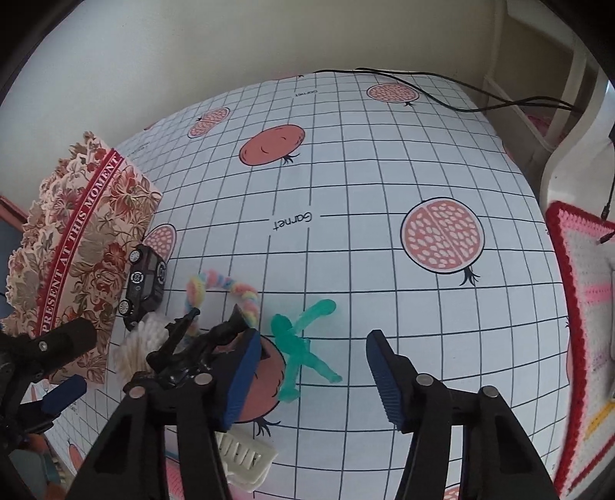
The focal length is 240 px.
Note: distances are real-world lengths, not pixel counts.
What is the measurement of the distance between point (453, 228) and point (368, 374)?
0.392ft

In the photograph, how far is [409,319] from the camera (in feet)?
0.447

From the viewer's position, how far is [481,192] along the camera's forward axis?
0.157 metres

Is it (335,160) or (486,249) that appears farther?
(335,160)

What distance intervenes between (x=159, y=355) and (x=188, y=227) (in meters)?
0.127

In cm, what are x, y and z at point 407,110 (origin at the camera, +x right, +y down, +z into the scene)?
(11.0, -18.6, 20.8)

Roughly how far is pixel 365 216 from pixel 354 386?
0.381 ft

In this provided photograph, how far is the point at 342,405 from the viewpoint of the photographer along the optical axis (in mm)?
125

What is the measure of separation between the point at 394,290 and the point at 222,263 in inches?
5.00

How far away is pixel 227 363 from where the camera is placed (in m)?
0.083

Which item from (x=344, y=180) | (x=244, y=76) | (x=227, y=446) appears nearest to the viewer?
(x=227, y=446)

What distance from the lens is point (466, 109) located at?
0.193 meters

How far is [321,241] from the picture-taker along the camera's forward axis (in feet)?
0.543

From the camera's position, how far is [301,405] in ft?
0.423

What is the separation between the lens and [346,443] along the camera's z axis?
0.115 m

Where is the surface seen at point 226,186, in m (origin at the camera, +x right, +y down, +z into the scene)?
(-0.080, -0.081, 0.205)

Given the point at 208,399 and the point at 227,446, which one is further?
the point at 227,446

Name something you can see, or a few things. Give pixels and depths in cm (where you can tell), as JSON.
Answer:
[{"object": "black cable", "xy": [430, 96]}, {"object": "crocheted red-edged mat", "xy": [580, 309]}, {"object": "car", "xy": [144, 285], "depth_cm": 15.4}, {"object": "pastel fuzzy cord", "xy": [227, 289]}]
